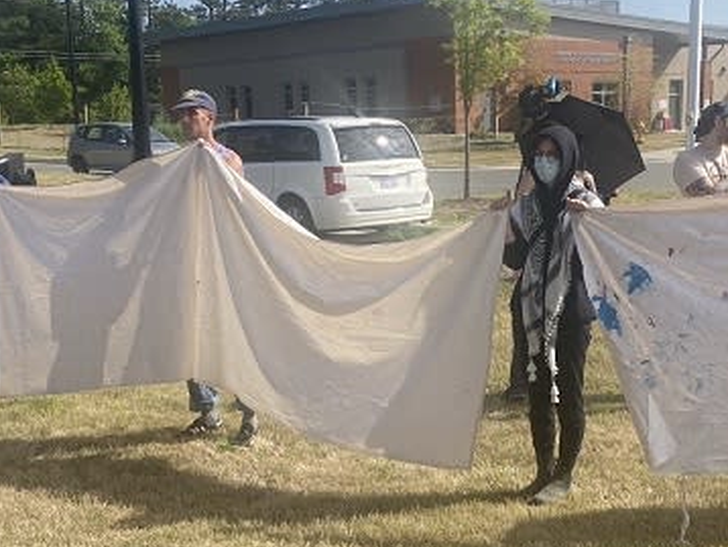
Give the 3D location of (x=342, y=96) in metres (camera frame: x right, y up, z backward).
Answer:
(-0.92, 8.22, -55.97)

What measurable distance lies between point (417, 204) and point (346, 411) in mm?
11710

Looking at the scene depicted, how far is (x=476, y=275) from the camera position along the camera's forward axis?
5.44m

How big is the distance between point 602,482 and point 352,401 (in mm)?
1408

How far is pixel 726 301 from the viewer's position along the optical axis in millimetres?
5005

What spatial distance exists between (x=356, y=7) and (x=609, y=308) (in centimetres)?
4902

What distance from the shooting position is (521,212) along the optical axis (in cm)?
581

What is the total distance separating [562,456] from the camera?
5765 mm

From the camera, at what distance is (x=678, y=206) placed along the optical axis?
508 centimetres

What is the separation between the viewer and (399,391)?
5604 mm

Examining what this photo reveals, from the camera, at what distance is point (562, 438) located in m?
5.77

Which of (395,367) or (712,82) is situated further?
(712,82)

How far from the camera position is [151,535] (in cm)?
542

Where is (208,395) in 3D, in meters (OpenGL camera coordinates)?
(-0.94, -0.75, -7.17)

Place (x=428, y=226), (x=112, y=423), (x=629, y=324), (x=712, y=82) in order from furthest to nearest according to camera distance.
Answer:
1. (x=712, y=82)
2. (x=428, y=226)
3. (x=112, y=423)
4. (x=629, y=324)

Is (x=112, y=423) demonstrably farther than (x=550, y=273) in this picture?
Yes

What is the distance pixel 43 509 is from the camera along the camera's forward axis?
19.3ft

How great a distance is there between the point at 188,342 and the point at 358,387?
135 centimetres

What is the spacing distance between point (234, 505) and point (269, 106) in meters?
57.4

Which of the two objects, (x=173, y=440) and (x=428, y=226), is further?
(x=428, y=226)

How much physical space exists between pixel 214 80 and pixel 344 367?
62.2m

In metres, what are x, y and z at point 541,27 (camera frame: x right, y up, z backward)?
(4.18, 5.71, -27.54)

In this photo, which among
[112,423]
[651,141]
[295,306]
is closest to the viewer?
[295,306]
